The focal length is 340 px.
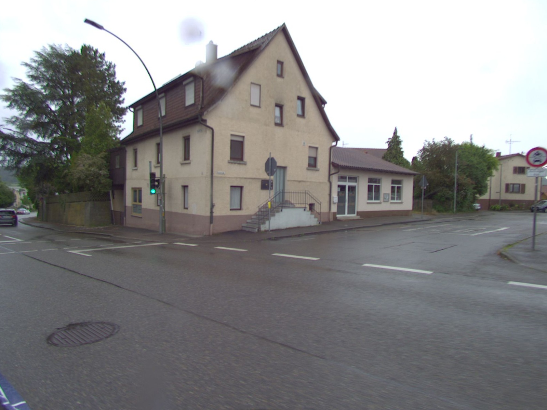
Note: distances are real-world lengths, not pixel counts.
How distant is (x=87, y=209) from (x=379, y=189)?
23.0 meters

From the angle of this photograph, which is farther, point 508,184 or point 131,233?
point 508,184

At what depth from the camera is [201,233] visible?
16.2 m

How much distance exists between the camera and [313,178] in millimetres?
20783

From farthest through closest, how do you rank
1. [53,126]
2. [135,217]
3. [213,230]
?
[53,126] > [135,217] > [213,230]

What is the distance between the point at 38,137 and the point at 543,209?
61490 mm

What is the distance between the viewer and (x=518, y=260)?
906cm

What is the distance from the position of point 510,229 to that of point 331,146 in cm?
1091

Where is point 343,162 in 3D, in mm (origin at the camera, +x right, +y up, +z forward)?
(4753, 2835, 23555)

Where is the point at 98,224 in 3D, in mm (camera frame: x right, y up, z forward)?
(-14115, -1576, 27077)

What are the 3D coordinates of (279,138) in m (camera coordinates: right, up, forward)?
(0.34, 3.59, 18.88)

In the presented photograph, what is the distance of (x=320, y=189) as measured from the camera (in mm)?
21122

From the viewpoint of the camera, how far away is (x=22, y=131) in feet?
106

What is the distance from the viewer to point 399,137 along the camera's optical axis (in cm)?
5179

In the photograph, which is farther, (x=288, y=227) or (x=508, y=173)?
(x=508, y=173)

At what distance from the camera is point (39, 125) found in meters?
34.8

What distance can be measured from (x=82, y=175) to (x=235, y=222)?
49.9 feet

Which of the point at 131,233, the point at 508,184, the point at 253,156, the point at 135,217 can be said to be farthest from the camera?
the point at 508,184

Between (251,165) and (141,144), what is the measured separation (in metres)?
9.25

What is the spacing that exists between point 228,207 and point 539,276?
40.4 feet

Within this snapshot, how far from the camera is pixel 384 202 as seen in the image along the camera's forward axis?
25792mm

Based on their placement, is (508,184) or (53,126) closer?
(53,126)

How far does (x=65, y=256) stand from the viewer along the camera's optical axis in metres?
11.0
